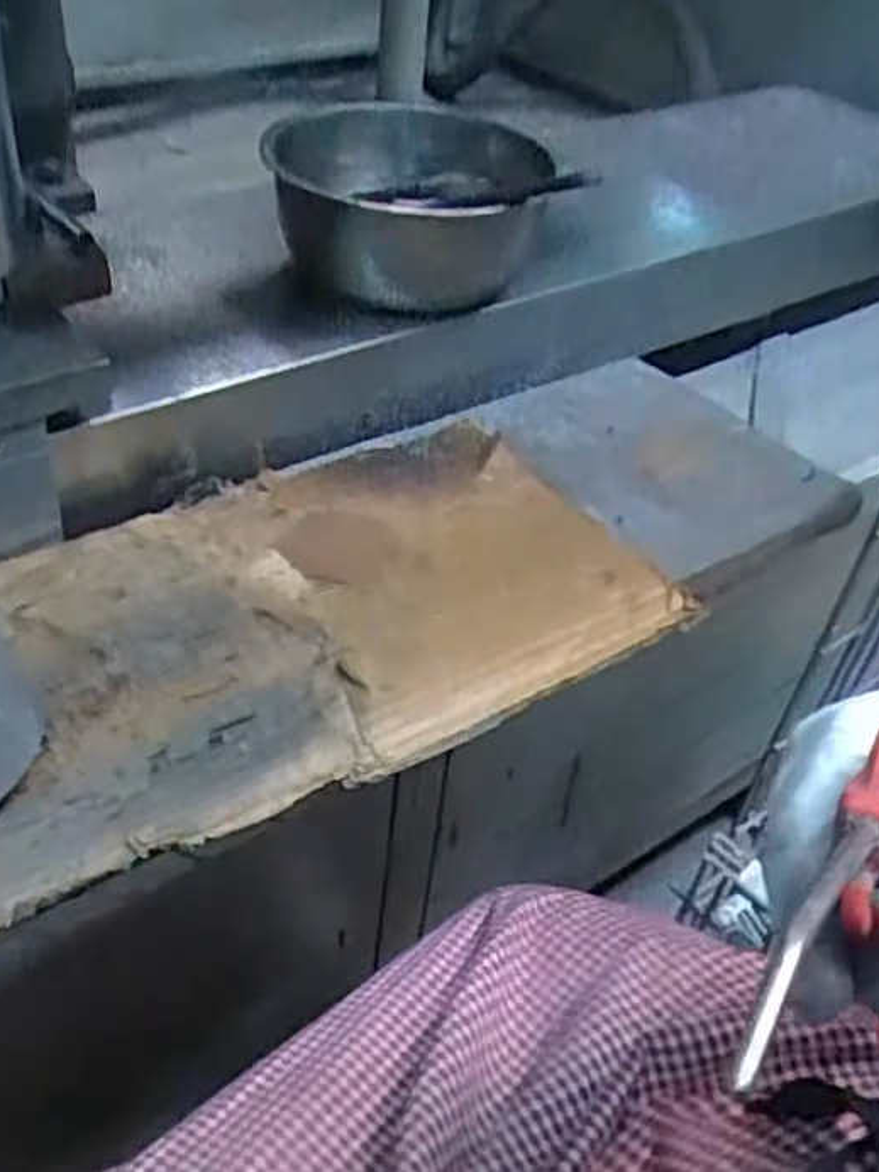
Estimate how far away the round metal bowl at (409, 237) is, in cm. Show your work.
Edges: (263, 164), (556, 164)
Real span ≈ 19.4 cm
Apparent span = 556 - 263 = 293 px
Focal length ≈ 1070 px
Distance from the camera = focal length × real span / apparent span = 1070 × 19.4 / 293 = 70.8 cm
